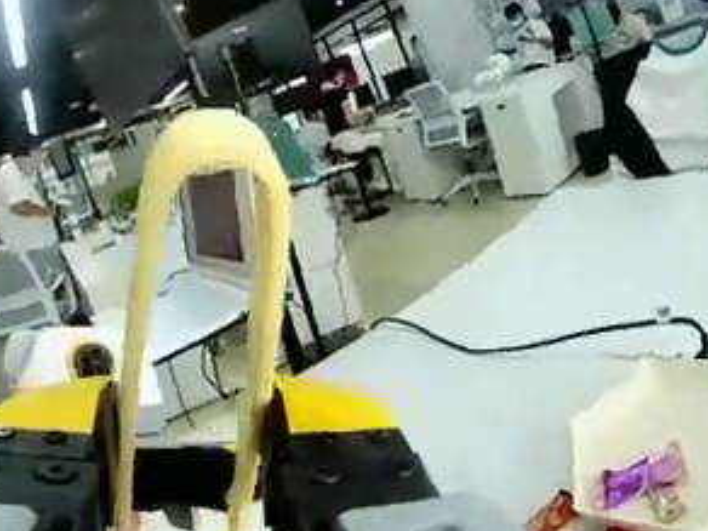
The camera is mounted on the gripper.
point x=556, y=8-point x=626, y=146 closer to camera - Point x=626, y=146
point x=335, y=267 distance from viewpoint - 7.6 feet
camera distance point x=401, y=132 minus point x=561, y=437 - 12.5 feet
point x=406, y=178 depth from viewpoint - 14.7 feet
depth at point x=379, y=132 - 14.5 feet
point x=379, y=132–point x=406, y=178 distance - 1.5 feet
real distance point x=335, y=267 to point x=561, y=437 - 6.1 feet
